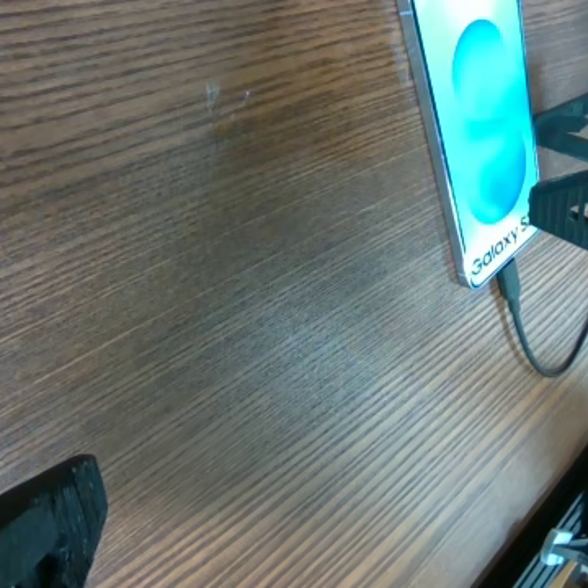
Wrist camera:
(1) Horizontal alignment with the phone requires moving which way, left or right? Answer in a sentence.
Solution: For the phone, it's right.
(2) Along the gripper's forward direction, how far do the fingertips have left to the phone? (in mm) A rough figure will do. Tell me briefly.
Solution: 175mm more.
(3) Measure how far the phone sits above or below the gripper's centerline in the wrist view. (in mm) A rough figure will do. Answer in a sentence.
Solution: You need 71mm up.
